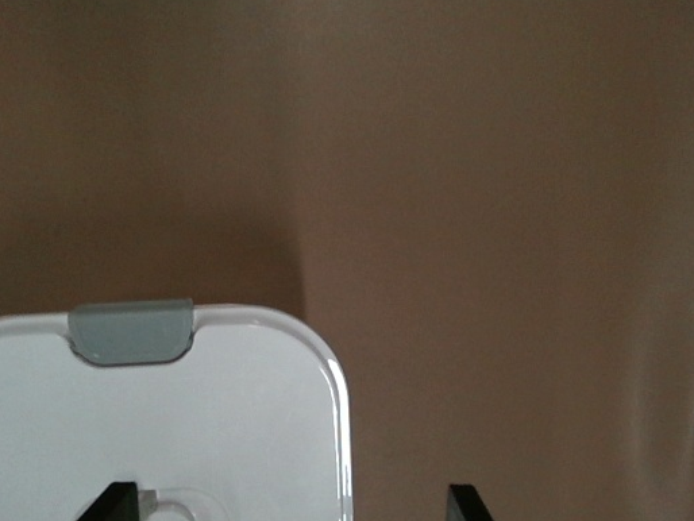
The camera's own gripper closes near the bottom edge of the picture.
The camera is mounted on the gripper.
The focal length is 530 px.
Prompt: Is the lid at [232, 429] leftward or rightward of the gripper?
Response: I'm going with left.

Prompt: What vertical jog, in the gripper frame, puts the fingertips in line with the grey clip at [119, 332]?
Response: A correction of 0.043 metres up.

Prompt: If the gripper moves 0.05 metres in the direction it points, is it still short of the grey clip at [119, 332], or not?
Response: yes

Prompt: Would the lid remain out ahead of the end effector after it moves 0.07 metres forward?
Response: yes

Prompt: How far do the fingertips need to slide left or right to match up with the grey clip at [119, 332]?
Response: Looks like 0.099 metres left.

